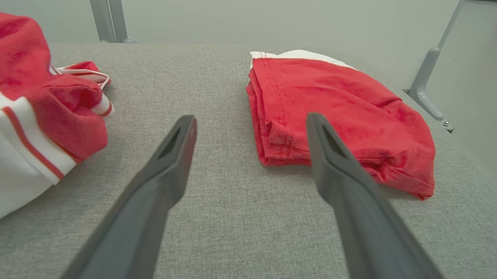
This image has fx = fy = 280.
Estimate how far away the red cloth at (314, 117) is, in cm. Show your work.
Actual size ≈ 15.9 cm
Opposite edges: (249, 103), (433, 143)
Apparent size = √((433 − 249)² + (143 − 103)²) = 188 px
Distance = focal length × actual size / apparent size = 280 × 15.9 / 188 = 23.7 cm
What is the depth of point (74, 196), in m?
0.200
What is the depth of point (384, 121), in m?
0.252
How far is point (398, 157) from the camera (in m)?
0.207
